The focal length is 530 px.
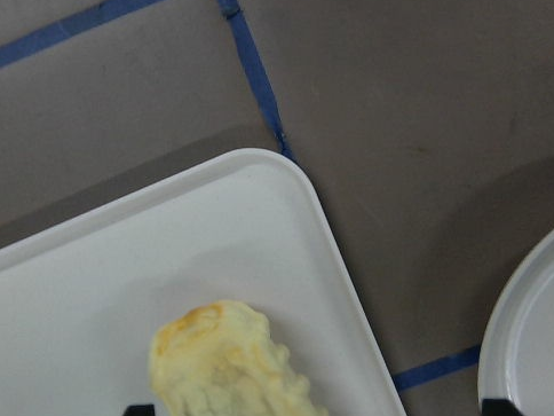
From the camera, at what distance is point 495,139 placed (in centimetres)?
27.2

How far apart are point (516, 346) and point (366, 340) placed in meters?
0.077

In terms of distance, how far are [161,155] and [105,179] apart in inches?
1.28

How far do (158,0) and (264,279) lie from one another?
152 millimetres

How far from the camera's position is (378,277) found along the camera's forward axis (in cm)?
28.0

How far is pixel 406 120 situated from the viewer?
27.3 centimetres

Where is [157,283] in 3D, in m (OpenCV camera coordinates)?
(-0.064, 0.040, 0.283)

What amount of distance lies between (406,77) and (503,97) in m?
0.050

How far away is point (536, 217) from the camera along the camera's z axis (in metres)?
0.275

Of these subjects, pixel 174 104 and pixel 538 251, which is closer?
pixel 538 251

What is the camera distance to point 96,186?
0.921ft

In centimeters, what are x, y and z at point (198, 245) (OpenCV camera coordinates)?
(-4.1, 2.0, 28.0)

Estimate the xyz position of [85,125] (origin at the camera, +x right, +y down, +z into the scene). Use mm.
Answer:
(-100, -43, 278)

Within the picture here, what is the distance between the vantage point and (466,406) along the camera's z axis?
0.932 ft

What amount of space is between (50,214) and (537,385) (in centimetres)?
27.2

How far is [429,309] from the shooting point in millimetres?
281

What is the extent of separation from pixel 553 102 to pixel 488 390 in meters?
0.149

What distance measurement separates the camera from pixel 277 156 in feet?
0.870

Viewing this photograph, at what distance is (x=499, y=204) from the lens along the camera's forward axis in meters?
0.275

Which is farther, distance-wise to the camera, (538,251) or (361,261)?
(361,261)
